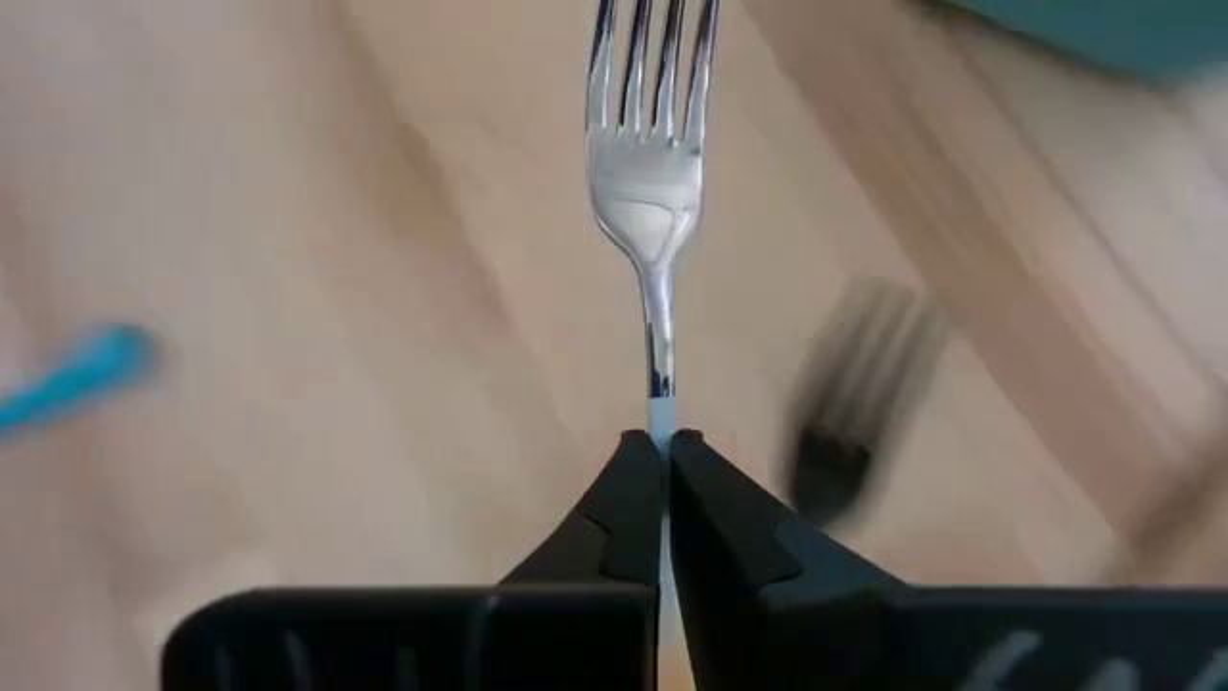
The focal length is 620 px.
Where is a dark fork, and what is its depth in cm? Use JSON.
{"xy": [872, 371], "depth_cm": 17.5}
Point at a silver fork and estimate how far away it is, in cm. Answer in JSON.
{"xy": [645, 154], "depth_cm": 10.7}
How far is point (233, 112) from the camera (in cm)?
20.1
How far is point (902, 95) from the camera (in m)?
0.189
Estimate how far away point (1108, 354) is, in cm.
17.2
